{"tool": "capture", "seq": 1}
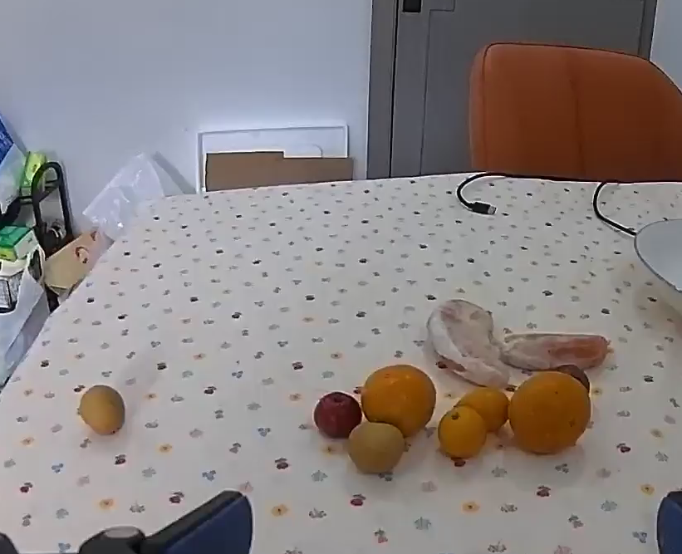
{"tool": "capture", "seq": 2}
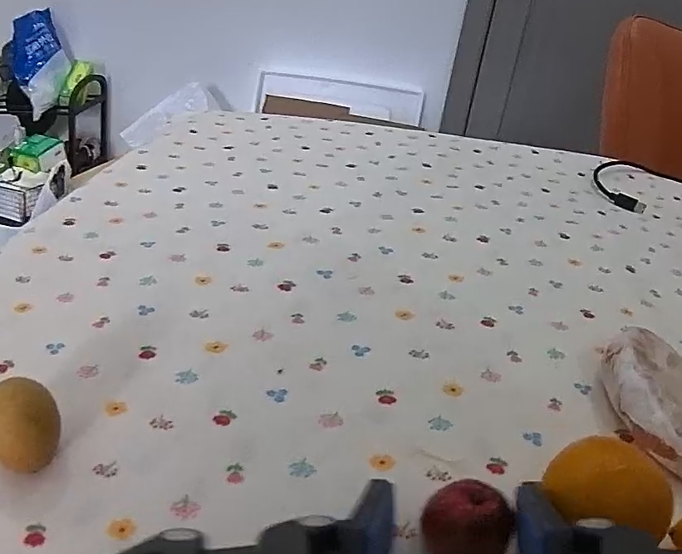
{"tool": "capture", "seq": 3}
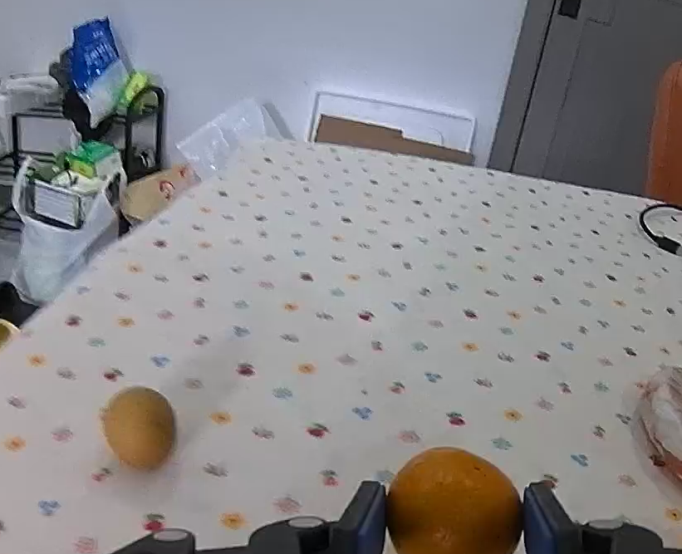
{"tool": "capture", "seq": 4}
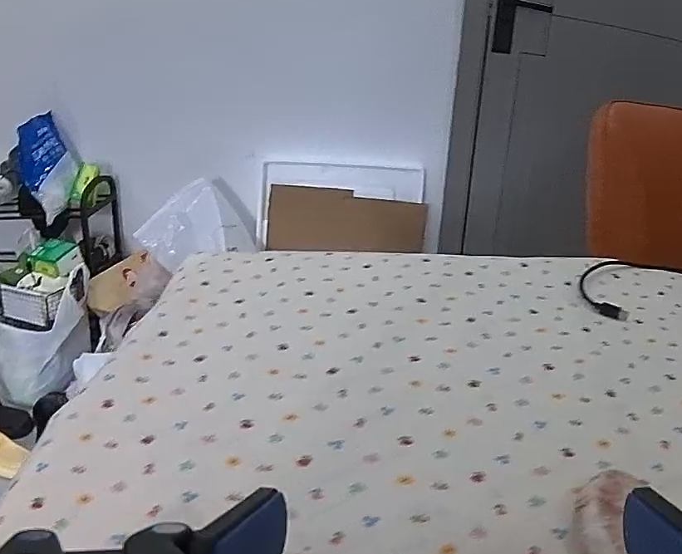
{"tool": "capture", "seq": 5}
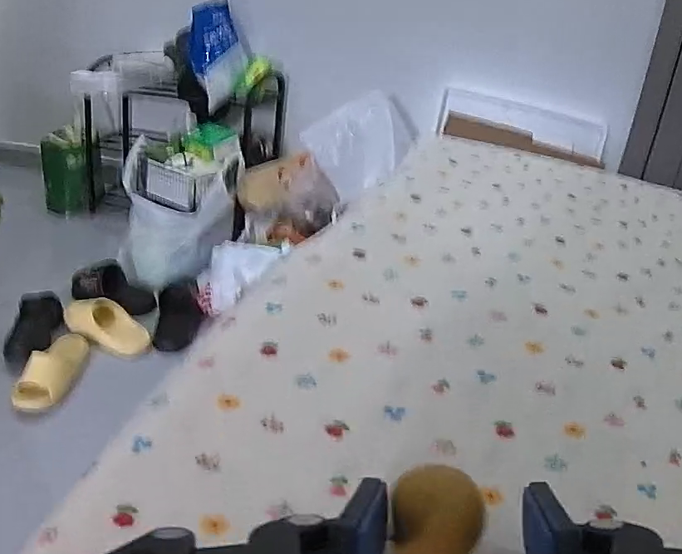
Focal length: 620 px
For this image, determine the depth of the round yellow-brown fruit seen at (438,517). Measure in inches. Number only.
5.3
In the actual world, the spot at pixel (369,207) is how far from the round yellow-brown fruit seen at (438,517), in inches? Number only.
9.5
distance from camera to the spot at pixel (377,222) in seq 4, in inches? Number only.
69.5
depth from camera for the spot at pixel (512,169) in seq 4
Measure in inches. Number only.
68.8
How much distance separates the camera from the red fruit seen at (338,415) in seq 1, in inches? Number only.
12.6
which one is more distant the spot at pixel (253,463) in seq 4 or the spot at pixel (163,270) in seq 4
spot at pixel (163,270) in seq 4
